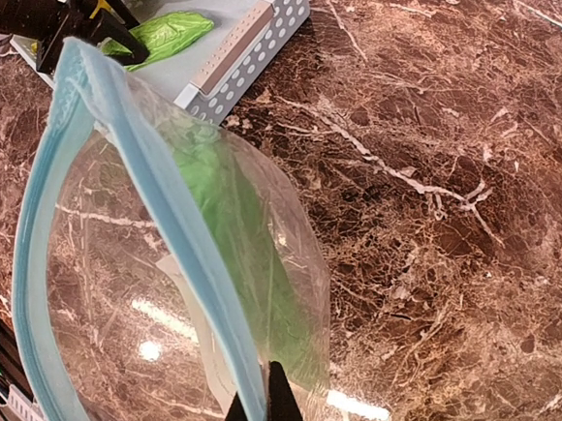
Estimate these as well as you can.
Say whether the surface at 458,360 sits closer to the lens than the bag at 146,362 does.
yes
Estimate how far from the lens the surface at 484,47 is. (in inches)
9.8in
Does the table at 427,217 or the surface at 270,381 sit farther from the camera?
the table at 427,217
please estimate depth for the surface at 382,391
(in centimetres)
23.6cm
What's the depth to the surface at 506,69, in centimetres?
24.4cm
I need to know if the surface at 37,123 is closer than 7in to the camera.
no
